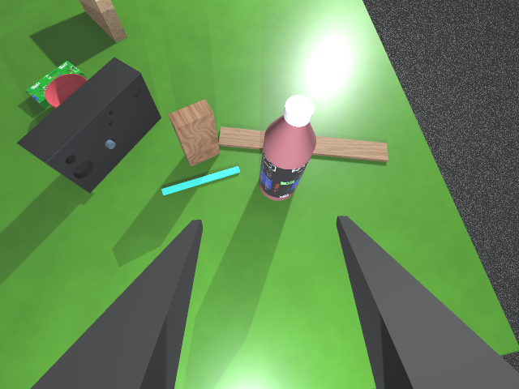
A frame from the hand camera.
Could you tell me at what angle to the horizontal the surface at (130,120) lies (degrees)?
~90°.

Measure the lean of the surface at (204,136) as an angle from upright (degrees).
~0°.

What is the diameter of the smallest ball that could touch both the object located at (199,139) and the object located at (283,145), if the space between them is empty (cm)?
~8 cm.

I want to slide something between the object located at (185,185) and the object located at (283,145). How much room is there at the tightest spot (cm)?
~3 cm.

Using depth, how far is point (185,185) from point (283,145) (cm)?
~21 cm.

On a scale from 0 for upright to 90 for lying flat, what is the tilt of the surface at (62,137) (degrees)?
~90°.

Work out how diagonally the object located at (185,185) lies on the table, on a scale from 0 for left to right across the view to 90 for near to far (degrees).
~20°.

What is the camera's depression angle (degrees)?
~70°.

